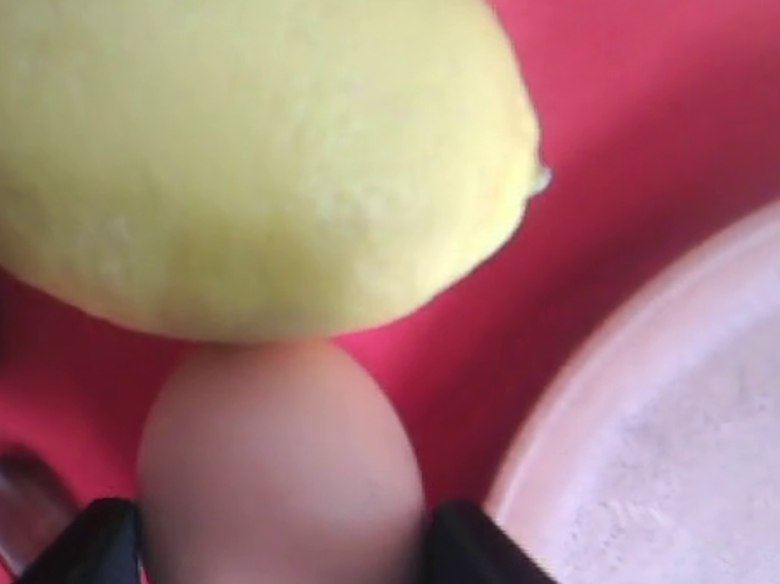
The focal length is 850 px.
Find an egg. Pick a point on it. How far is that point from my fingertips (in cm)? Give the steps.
Where the fingertips would meet: at (289, 564), depth ~ 12.0 cm
Egg: at (279, 490), depth ~ 10.5 cm
Forward = object depth - fingertip depth = 10.5 - 12.0 = -1.5 cm
Right of the fingertips ~ -0.1 cm
Down from the fingertips ~ -1.3 cm
Total distance = sqrt(forward**2 + right**2 + down**2) = sqrt((-1.5)**2 + (-0.1)**2 + (-1.3)**2) = 2.0 cm
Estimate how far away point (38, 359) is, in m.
0.14
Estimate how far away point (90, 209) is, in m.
0.10
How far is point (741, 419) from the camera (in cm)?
13.4
